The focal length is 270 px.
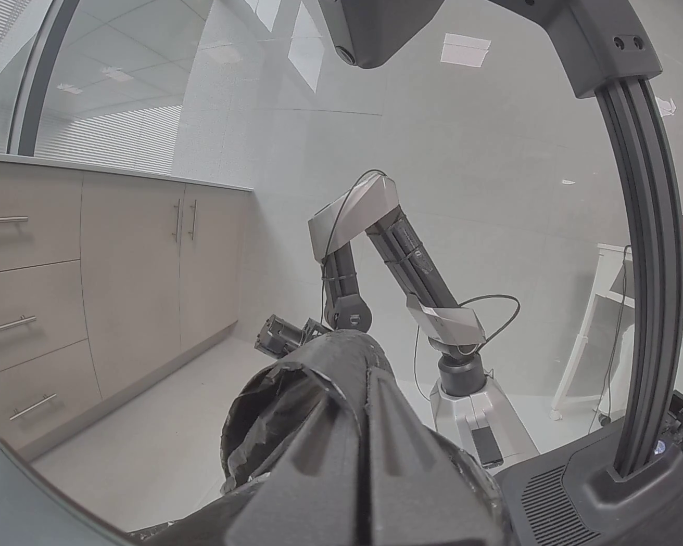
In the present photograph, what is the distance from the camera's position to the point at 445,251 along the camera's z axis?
3.527ft

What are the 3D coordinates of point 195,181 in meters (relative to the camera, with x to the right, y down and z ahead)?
(-0.535, -0.316, 0.874)

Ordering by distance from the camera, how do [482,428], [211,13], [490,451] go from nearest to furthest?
[490,451], [482,428], [211,13]

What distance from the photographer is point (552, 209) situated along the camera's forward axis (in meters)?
0.923

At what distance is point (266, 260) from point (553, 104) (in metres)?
1.523

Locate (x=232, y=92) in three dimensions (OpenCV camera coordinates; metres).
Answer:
(-0.590, -0.921, 1.159)

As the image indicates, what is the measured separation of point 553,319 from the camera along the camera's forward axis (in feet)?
3.325

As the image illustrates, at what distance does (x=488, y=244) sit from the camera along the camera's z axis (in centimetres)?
102.5

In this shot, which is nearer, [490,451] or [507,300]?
[490,451]

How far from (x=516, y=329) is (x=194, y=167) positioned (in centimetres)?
180.2

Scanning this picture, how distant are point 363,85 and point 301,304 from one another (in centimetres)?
105.5

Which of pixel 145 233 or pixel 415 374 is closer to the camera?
pixel 145 233

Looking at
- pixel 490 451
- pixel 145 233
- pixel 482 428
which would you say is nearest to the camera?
pixel 490 451

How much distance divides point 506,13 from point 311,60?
0.996 meters

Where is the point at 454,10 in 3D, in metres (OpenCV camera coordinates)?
(0.517, -1.210, 0.824)

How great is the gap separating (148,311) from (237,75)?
1.212m

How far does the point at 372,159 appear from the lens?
1.070m

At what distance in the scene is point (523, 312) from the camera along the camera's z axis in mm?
1040

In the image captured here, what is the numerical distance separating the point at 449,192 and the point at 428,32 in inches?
30.10

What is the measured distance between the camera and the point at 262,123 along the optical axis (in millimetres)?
1155

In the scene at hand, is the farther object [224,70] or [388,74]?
[224,70]

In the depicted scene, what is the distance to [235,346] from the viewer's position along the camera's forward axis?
1348mm

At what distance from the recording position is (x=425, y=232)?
3.541ft
